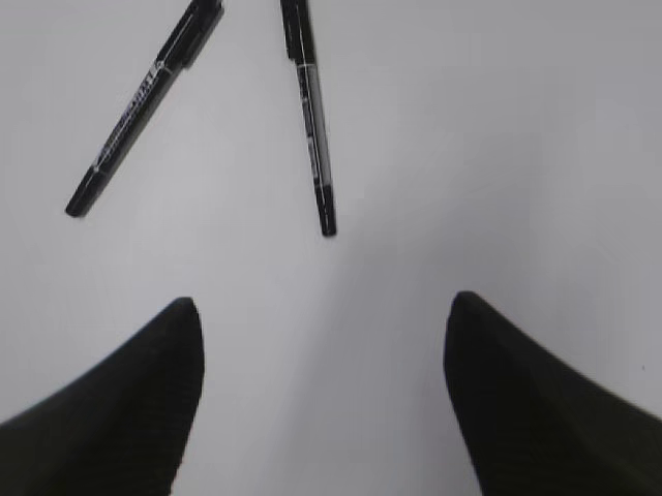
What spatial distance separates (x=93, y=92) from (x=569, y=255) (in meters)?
0.268

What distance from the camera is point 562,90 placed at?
278 mm

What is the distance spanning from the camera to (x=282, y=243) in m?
0.273

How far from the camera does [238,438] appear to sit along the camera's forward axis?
0.277 meters

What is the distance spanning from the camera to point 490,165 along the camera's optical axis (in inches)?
10.91

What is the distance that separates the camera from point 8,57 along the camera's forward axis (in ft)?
0.857

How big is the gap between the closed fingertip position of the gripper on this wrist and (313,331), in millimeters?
158

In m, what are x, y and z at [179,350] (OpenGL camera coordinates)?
(-0.031, -0.024, -0.102)

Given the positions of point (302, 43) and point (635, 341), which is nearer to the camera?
point (302, 43)

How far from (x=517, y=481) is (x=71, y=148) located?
0.258m

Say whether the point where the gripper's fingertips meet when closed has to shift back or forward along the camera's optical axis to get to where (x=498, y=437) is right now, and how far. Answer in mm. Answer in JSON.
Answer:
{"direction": "back", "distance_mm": 28}

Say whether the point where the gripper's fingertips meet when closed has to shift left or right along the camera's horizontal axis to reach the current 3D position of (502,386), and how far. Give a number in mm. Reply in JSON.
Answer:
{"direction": "right", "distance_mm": 31}

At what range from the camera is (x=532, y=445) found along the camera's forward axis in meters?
0.078

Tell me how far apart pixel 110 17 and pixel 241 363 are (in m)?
0.193

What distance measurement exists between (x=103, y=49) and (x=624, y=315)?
31.4 centimetres

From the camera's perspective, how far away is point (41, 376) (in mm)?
269

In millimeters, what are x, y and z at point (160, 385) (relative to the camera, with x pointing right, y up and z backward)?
(-31, -29, -93)

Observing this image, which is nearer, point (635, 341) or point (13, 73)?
point (13, 73)

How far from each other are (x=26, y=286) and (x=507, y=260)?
256mm

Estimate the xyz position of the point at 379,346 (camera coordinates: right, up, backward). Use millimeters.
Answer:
(25, -65, -278)

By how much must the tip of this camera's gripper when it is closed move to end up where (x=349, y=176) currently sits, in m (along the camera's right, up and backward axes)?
(0.010, 0.054, -0.152)

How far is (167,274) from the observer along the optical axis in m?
0.270

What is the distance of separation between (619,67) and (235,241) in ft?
0.750

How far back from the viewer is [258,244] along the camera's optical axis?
27.2 cm
